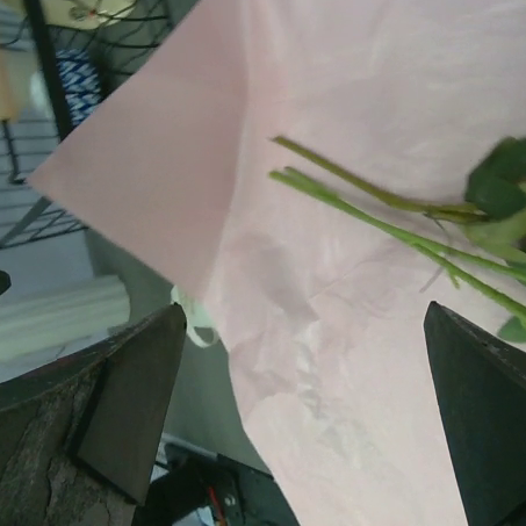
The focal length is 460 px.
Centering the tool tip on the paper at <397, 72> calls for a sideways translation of 59 mm right.
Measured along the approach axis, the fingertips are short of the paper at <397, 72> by 202 mm.
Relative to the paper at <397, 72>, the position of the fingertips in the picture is lower.
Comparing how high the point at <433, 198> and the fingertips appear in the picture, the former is higher.
